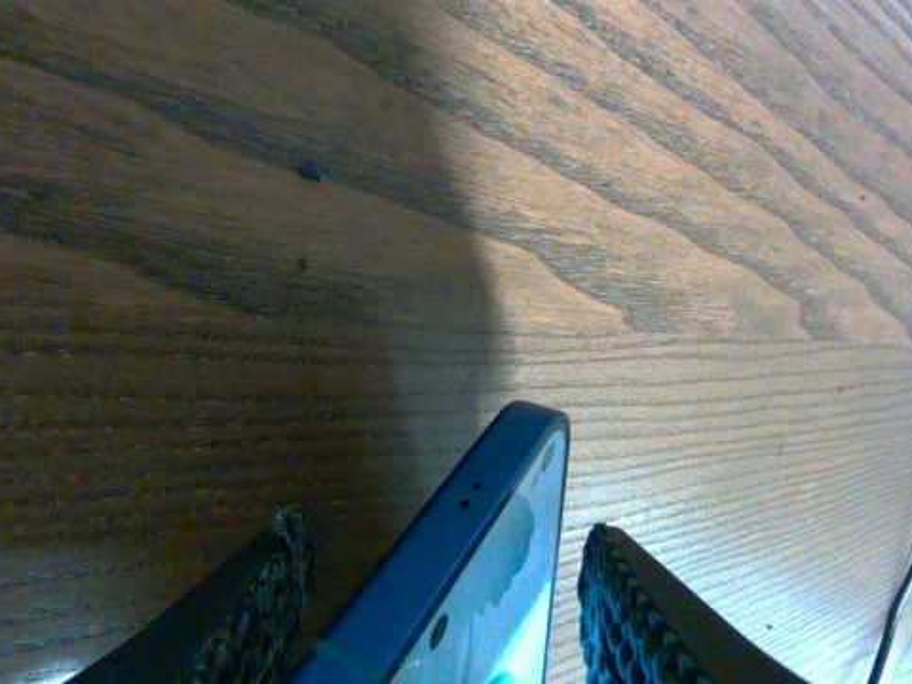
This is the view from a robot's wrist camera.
What is the separation between the fingertips and the phone at pixel <445, 618> (inches)? Digits only.
1.3
